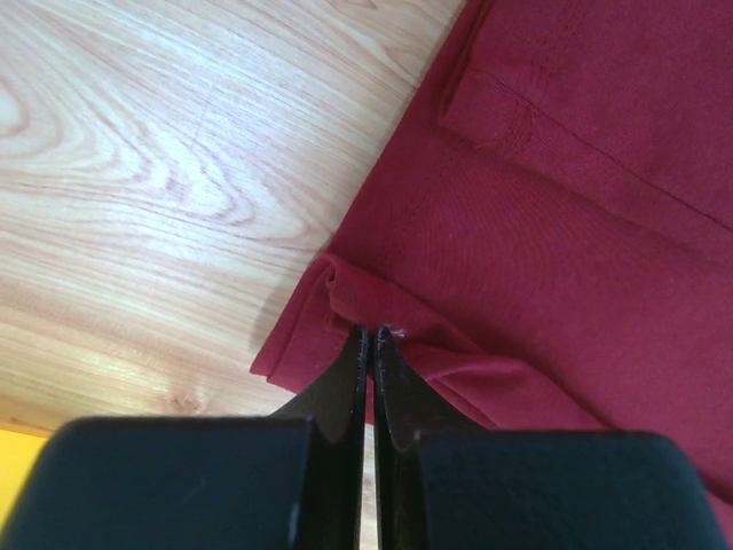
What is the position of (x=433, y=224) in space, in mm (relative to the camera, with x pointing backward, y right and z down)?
(-157, 21, -19)

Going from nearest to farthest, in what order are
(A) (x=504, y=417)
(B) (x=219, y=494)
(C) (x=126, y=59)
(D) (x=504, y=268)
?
(B) (x=219, y=494)
(C) (x=126, y=59)
(D) (x=504, y=268)
(A) (x=504, y=417)

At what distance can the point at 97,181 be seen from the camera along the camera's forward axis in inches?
5.59

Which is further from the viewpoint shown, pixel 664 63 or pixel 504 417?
pixel 504 417

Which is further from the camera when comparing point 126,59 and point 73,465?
point 126,59

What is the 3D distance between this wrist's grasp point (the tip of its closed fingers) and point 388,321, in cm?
1.4

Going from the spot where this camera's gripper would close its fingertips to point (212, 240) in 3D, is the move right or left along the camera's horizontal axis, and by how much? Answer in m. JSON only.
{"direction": "left", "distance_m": 0.055}

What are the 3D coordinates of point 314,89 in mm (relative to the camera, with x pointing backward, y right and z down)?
(-134, -18, -57)

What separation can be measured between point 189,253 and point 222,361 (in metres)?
0.047

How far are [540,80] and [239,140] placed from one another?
9.3cm

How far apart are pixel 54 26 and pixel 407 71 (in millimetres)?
99

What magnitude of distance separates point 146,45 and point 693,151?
0.174 metres

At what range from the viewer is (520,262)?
0.544ft

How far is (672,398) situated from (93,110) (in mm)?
254

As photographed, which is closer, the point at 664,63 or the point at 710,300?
the point at 664,63

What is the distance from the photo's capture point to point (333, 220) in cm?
15.3

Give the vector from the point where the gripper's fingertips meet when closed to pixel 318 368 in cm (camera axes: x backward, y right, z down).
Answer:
(-2.7, -2.1, 1.5)

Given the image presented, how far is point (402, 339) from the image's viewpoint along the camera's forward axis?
166mm

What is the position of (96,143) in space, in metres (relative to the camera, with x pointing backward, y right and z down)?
(-0.137, -0.086, -0.042)

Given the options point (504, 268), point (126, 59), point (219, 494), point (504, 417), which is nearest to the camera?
point (219, 494)

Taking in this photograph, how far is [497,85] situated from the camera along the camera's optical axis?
0.427 ft

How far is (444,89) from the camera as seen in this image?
13.4 centimetres

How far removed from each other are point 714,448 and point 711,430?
1.3 centimetres

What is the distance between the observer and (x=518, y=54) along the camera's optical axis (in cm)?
12.8

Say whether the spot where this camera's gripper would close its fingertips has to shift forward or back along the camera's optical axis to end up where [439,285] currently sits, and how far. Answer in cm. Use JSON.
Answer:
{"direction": "forward", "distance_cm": 1.9}

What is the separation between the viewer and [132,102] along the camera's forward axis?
0.132 m

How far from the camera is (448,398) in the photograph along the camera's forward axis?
0.182 metres
